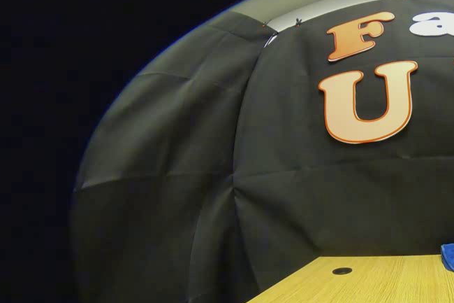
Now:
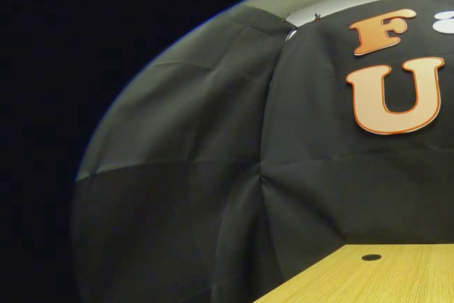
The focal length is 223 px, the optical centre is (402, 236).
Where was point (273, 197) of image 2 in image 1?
[246, 209]
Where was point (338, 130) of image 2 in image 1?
[309, 139]
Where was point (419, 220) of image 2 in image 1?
[391, 230]
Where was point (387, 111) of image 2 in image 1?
[357, 119]
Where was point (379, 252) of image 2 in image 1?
[351, 265]
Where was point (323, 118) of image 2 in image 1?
[295, 128]
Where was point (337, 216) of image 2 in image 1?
[309, 228]
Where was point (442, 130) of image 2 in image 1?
[414, 137]
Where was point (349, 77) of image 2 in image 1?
[321, 84]
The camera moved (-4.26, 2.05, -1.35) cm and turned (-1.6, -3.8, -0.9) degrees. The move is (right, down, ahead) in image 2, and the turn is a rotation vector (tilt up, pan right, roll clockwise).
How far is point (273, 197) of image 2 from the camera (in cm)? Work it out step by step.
Same point in image 1: (246, 209)
Lens distortion: too large to triangulate
Estimated depth ≈ 65.5 cm
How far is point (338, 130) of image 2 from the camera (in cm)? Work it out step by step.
Same point in image 1: (309, 139)
Lens distortion: too large to triangulate
Estimated depth ≈ 61.4 cm
